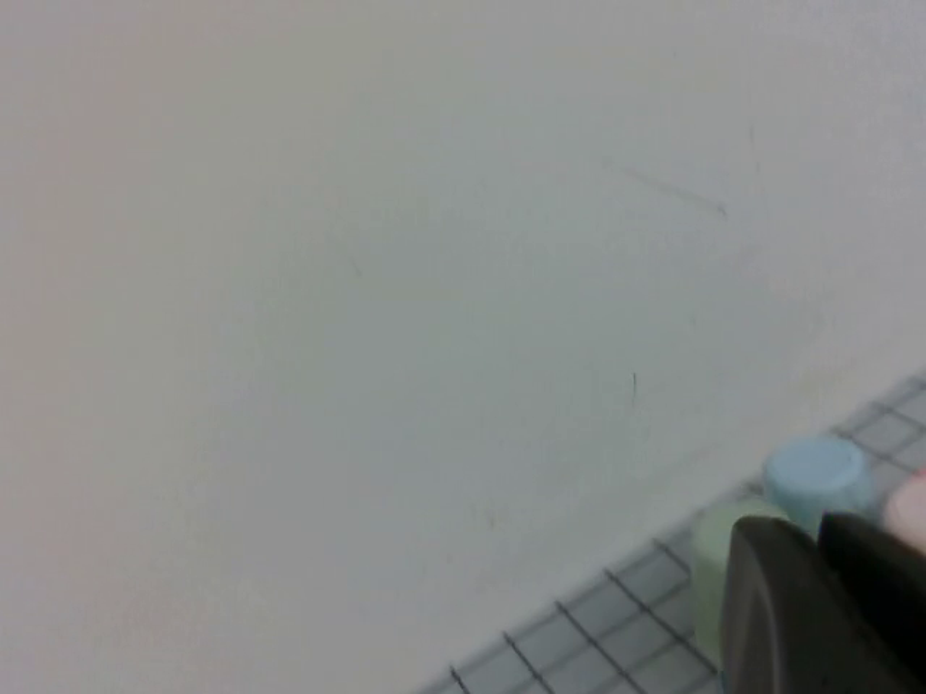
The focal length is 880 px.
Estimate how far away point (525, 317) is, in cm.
63.0
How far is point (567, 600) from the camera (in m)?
0.759
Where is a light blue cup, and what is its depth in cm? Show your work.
Position in the image: (815, 476)
Opposite edges: (772, 503), (865, 463)
Size in the image = √((865 - 772)² + (503 - 463)²) = 101 px
Actual size ≈ 6.3 cm
Depth = focal length · actual size / size in the image = 880 · 6.3 / 101 = 54.9 cm
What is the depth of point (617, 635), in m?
0.705
